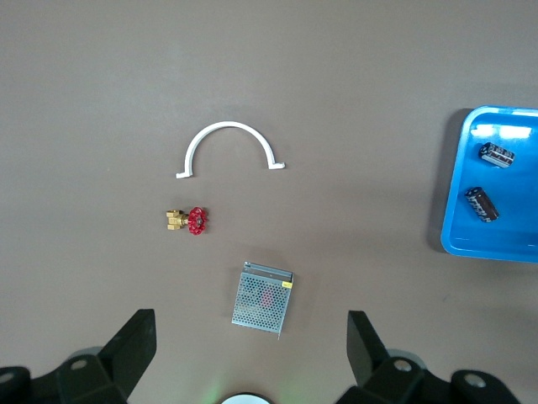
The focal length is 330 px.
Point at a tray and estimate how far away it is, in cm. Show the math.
Pixel: (508, 239)
Opposite edges: (489, 106), (489, 258)
Span in the image = 258 − 106 = 152 px
Physical span ≈ 26.8 cm
Depth = focal length × physical span / span in the image = 330 × 26.8 / 152 = 58.2 cm
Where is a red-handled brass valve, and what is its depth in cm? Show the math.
Pixel: (197, 218)
Opposite edges: (168, 223), (206, 220)
Span in the image = √((206 − 168)² + (223 − 220)²) = 38 px
Physical span ≈ 7.3 cm
Depth = focal length × physical span / span in the image = 330 × 7.3 / 38 = 63.4 cm
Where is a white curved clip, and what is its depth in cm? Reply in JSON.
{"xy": [273, 166], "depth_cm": 58.3}
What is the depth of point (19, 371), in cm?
10.2
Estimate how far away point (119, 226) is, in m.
0.650
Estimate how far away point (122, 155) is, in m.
0.622
